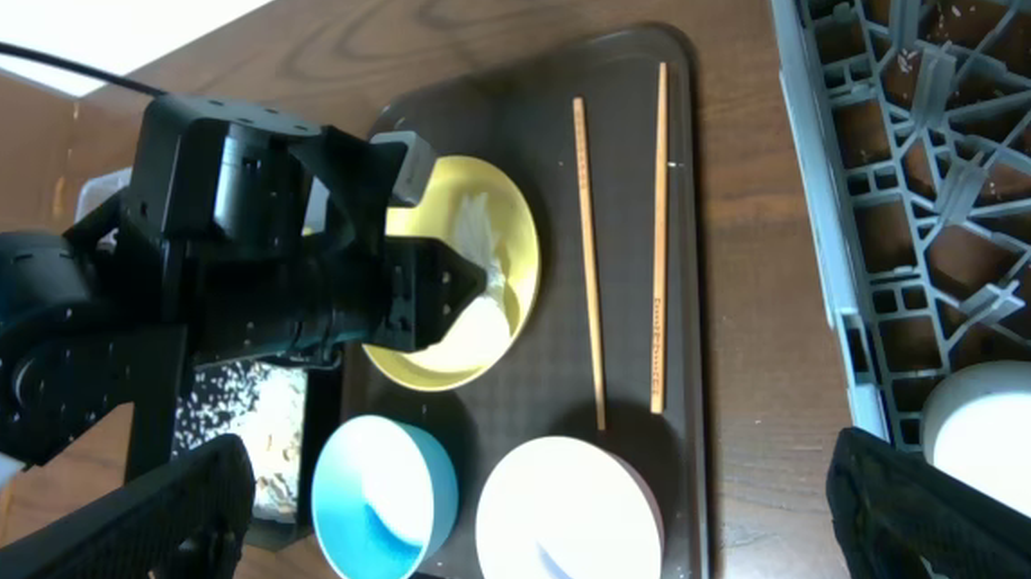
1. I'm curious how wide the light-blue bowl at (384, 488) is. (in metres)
Probably around 0.116 m.
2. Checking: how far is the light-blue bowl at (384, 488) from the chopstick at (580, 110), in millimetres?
About 327 mm.
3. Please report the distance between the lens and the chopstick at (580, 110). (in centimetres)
The camera is 43.3 cm from the chopstick at (580, 110).
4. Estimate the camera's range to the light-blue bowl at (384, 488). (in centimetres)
Looks like 45.5 cm.
